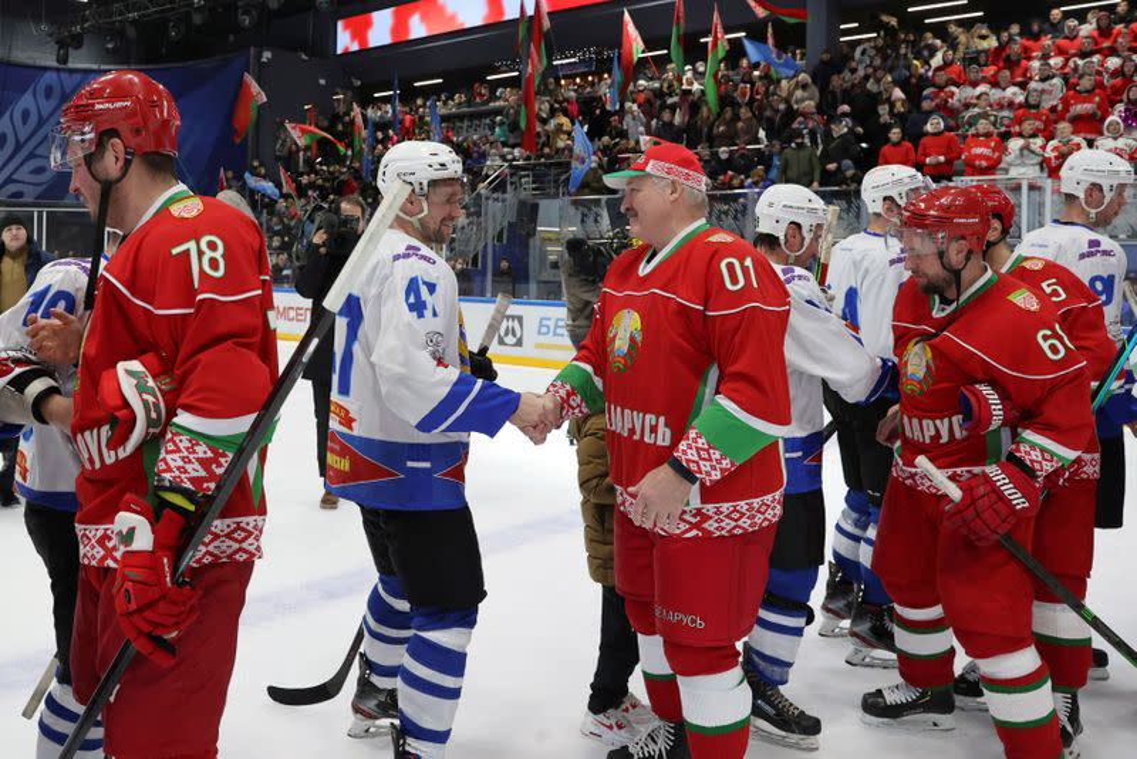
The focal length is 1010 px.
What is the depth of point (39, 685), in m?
2.590
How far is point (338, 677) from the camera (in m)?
3.092
